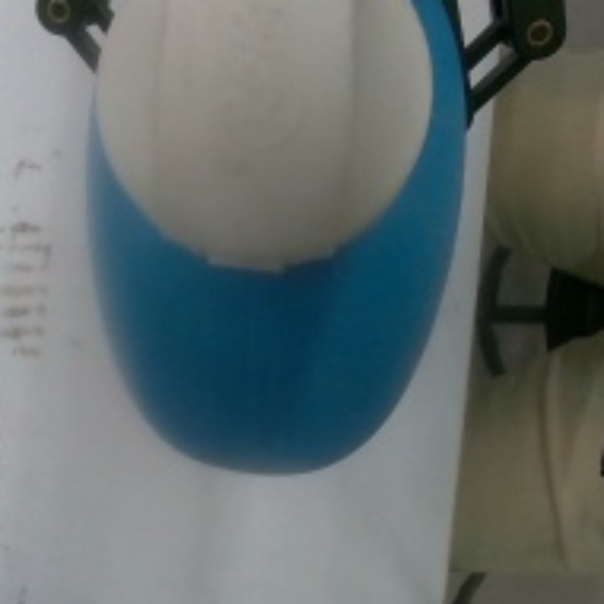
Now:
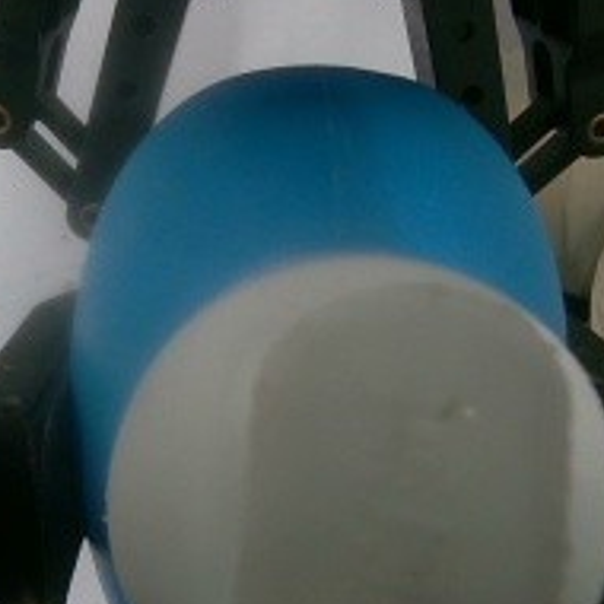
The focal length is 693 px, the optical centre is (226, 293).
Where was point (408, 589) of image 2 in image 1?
moved
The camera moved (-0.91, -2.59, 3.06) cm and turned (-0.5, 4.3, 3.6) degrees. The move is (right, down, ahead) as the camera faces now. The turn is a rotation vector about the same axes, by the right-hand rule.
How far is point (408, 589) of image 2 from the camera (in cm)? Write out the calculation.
In image 1: it moved, so can't triangulate
Depth by eye ≈ 6.0 cm
